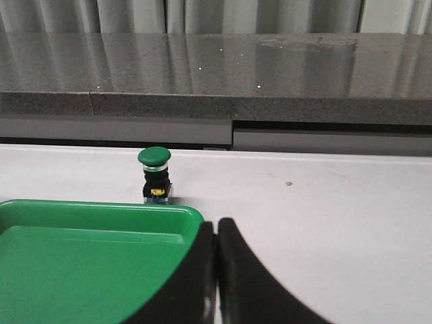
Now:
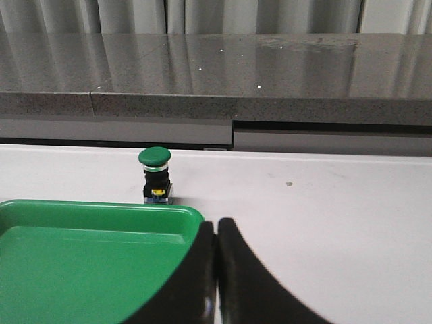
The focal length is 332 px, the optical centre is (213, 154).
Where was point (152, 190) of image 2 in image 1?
[152, 190]
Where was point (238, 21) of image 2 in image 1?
[238, 20]
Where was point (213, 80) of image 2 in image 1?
[213, 80]
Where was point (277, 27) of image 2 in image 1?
[276, 27]
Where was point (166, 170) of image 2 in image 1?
[165, 170]
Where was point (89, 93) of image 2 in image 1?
[88, 93]
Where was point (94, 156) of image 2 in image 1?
[93, 156]
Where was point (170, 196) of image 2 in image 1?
[170, 195]
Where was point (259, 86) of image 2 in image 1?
[259, 86]
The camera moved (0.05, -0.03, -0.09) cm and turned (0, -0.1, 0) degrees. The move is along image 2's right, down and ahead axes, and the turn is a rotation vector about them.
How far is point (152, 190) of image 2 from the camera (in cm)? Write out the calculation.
Same point in image 1: (152, 190)
Lens distortion: small
With the camera's turn undone = (152, 190) rotated by (0, 0.1, 0) degrees = (153, 190)
Disparity in x = 153 - 152 = 1 px, too small to triangulate
Depth by eye ~ 39.0 cm
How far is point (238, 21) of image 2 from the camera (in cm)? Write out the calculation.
Same point in image 1: (238, 20)
Lens distortion: small
With the camera's turn undone = (238, 20) rotated by (0, 0.1, 0) degrees = (239, 20)
Disparity in x = 239 - 238 = 1 px, too small to triangulate
Depth by eye ~ 113.7 cm
